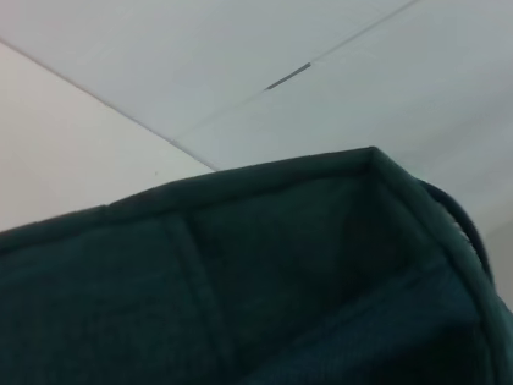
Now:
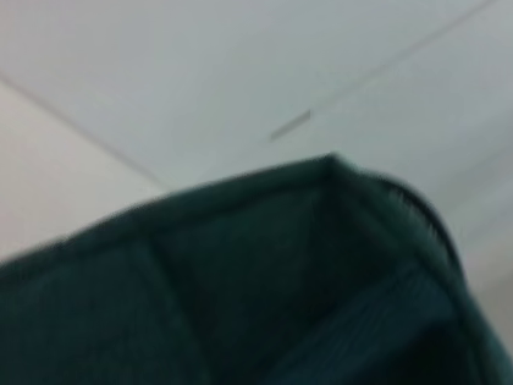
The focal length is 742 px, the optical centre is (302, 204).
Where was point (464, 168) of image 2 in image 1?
[469, 118]
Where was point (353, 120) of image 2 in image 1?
[354, 70]
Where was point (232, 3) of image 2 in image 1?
out of view
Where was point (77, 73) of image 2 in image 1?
[61, 22]
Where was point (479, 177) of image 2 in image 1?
[484, 128]
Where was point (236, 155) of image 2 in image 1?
[231, 106]
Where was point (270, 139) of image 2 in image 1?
[267, 90]
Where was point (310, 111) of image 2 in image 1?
[309, 62]
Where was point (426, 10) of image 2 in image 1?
out of view
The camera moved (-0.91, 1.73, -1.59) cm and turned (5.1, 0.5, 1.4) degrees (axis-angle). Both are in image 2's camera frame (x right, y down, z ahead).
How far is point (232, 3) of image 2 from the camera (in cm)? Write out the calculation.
Match in image 1: out of view, so can't triangulate
Estimated depth ≈ 48.5 cm
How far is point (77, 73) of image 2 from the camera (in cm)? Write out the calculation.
Match in image 1: (61, 22)
Lens distortion: small
Corrected for the turn = (61, 22) rotated by (-5.1, -0.5, -1.4) degrees = (55, 96)
Shift in y = 96 - 73 = 23 px
Pixels from centre = 96 - 204 = -108 px
Depth = (focal length × move down - pixels from centre × move ahead) / shift = (742 × 1.73 - (-108) × (-1.59)) / 23 = (1283.66 - 171.72) / 23 = 1111.94 / 23 = 48.3 cm
